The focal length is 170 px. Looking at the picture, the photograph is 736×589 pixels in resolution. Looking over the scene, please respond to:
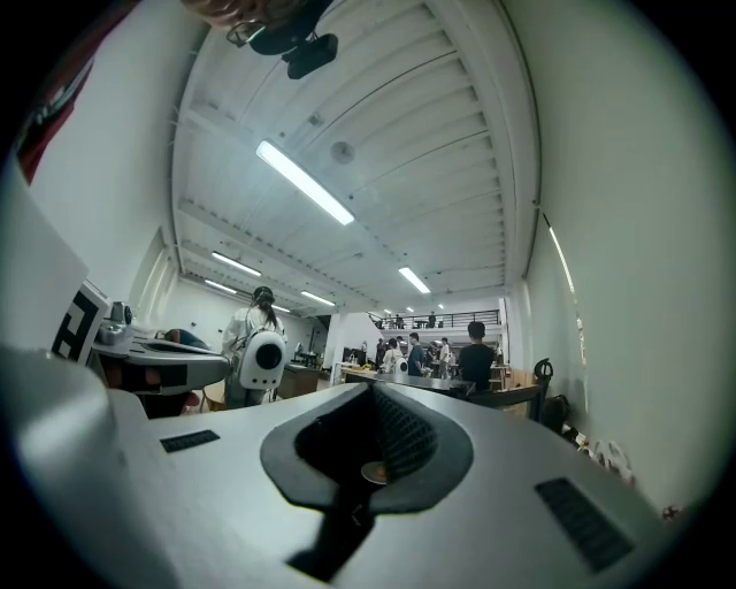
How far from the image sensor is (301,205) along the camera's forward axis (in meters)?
2.296

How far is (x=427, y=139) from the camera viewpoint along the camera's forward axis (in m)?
1.317

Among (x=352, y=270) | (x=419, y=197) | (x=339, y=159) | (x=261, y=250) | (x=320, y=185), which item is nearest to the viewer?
(x=339, y=159)

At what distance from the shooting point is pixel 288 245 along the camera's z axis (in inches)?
130.51

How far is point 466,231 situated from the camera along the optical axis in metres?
2.433

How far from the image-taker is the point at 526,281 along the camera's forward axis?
2.588 metres

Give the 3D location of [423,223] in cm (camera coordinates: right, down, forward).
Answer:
(78.7, -105.4, 242.8)

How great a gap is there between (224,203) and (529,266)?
5.226 metres

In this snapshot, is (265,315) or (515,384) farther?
(515,384)

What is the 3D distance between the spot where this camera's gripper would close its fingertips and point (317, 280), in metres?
4.487

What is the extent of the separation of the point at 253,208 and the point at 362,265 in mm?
2386

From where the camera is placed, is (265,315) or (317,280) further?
(317,280)

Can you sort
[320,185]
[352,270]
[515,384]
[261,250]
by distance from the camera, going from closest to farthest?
[320,185] < [515,384] < [261,250] < [352,270]

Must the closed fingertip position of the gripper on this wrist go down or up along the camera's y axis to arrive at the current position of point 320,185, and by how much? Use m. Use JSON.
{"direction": "up", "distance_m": 1.160}

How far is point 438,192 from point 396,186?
1.754 feet

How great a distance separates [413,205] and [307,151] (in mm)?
1459

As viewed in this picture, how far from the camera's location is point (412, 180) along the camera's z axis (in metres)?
1.789

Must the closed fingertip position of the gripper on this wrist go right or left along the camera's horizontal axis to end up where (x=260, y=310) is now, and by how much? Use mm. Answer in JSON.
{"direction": "left", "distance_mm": 968}

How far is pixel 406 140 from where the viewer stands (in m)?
1.365

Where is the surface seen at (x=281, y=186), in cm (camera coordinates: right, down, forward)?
(-122.6, -146.4, 198.9)

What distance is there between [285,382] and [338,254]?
9.104 ft

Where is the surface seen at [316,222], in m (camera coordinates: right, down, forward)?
(-0.886, -1.170, 2.642)

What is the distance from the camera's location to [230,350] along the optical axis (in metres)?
1.196

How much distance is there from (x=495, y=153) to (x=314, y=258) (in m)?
3.591

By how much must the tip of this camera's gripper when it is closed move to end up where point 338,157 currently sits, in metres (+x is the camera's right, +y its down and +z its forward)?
(-0.272, -1.235, 1.145)

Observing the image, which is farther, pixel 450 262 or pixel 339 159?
pixel 450 262

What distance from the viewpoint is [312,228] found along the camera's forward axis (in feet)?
9.106
